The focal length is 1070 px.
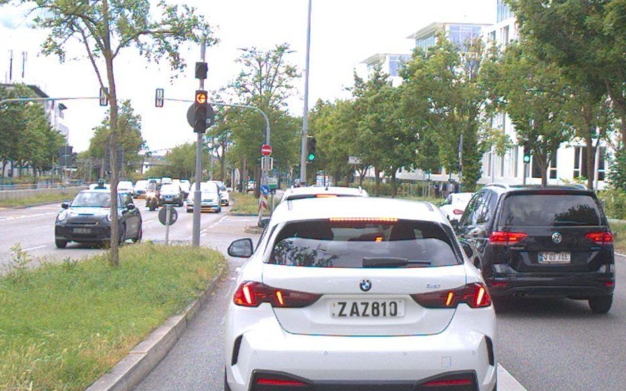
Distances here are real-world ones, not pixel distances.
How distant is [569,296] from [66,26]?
7.90 meters

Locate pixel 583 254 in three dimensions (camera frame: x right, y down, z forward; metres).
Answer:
(3.25, 0.68, 12.67)

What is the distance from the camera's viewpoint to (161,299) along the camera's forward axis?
41.2 feet

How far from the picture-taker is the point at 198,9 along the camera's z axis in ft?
52.7

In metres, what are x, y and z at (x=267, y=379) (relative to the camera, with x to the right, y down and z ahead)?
(-0.27, 1.02, 6.23)

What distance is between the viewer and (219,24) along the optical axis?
15759 millimetres

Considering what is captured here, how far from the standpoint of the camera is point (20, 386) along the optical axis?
21.8 ft

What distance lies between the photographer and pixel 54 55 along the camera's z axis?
17137 mm

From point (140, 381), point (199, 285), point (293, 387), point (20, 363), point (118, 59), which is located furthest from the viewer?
point (118, 59)

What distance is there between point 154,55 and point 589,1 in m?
18.4

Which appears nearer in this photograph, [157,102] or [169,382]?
[169,382]

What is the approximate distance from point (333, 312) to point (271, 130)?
58.7 meters

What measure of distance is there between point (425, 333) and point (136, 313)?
17.0 ft

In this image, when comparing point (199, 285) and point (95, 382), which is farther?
point (199, 285)

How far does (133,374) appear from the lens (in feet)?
27.0

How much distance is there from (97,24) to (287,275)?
973 cm

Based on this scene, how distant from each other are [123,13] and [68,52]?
3.40 m

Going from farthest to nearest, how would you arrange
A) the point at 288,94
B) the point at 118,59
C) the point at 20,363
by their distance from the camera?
the point at 288,94
the point at 118,59
the point at 20,363

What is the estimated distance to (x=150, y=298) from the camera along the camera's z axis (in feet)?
40.6

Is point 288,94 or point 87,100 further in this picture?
point 288,94

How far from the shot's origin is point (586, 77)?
3182 centimetres

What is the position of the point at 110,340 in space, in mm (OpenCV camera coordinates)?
(-1815, 1241, 9656)

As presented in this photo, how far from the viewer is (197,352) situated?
10.2 metres
